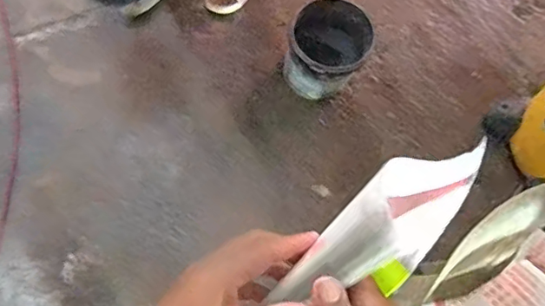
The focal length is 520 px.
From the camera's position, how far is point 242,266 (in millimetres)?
352

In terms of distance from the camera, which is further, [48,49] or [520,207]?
[48,49]

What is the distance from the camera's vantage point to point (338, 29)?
4.848 feet

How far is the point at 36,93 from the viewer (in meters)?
1.57

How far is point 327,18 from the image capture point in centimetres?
148.4

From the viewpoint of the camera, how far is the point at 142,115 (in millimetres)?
1590

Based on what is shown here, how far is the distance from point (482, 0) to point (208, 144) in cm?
107.4

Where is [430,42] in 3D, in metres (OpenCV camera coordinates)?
(0.505, -0.367, 1.796)

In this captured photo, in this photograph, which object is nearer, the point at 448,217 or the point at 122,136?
the point at 448,217

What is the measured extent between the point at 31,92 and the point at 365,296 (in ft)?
4.92

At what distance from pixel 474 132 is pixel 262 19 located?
0.73 metres

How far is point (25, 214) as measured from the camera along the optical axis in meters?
1.44

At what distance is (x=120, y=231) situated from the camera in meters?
1.43

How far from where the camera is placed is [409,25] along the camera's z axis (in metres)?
1.80

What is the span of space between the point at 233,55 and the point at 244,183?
18.80 inches

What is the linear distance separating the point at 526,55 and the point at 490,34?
12.4cm

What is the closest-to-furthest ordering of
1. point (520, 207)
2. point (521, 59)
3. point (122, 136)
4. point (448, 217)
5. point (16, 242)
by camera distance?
point (448, 217)
point (520, 207)
point (16, 242)
point (122, 136)
point (521, 59)

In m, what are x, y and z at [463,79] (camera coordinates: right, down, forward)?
(0.590, -0.238, 1.760)

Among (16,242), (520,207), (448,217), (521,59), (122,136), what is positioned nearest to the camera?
(448,217)

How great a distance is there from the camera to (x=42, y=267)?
1.39 meters

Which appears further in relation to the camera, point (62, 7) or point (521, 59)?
point (521, 59)

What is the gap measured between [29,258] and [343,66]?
1026 millimetres

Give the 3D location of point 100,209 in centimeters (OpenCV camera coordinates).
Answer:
(-50.3, 16.5, 146.2)
